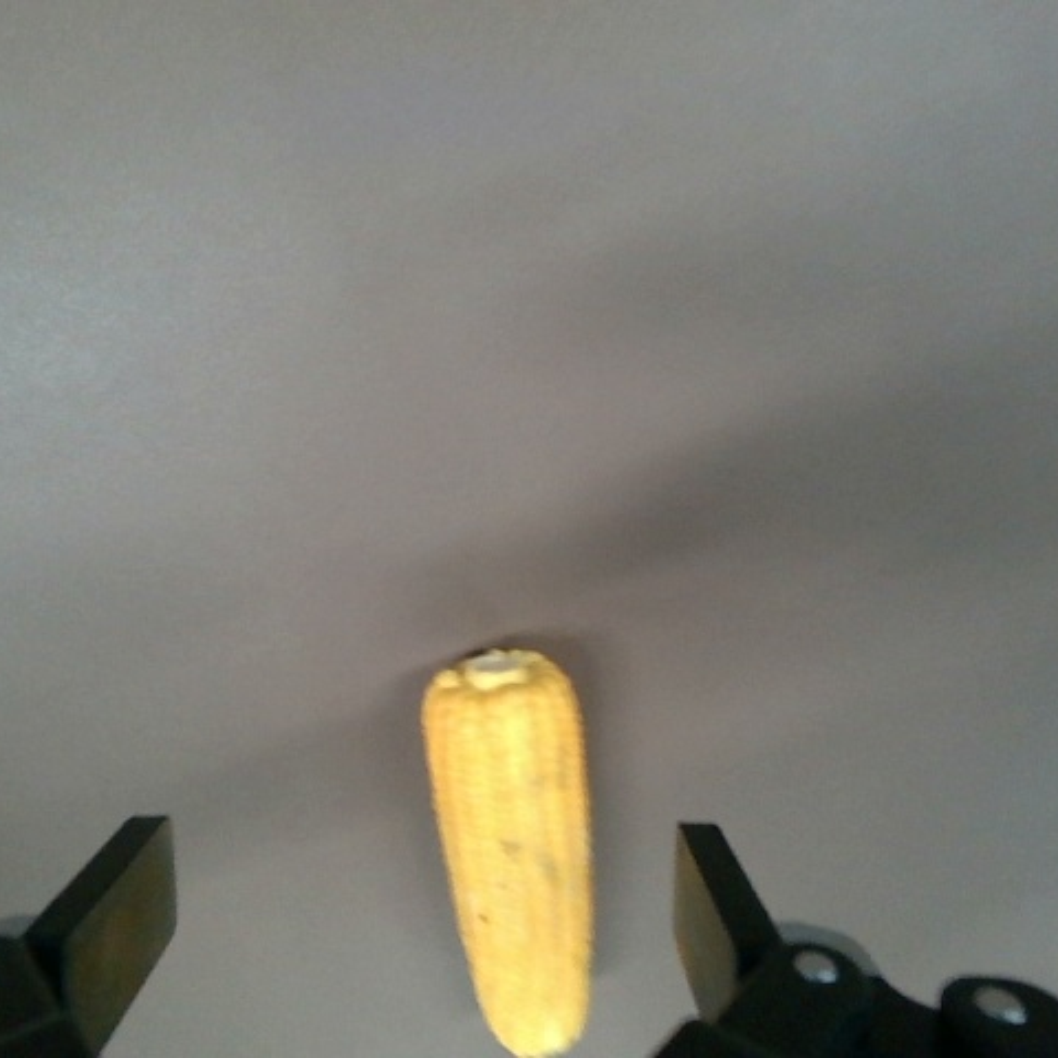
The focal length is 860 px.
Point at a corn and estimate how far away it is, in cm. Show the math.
Location: (505, 743)
Opposite edges: (446, 863), (588, 843)
Apparent size = √((588 − 446)² + (863 − 843)²) = 143 px
Physical size ≈ 4.7 cm
Depth = focal length × physical size / apparent size = 860 × 4.7 / 143 = 28.3 cm
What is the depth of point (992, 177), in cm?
25.9
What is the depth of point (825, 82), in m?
0.250
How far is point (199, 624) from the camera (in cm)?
29.4
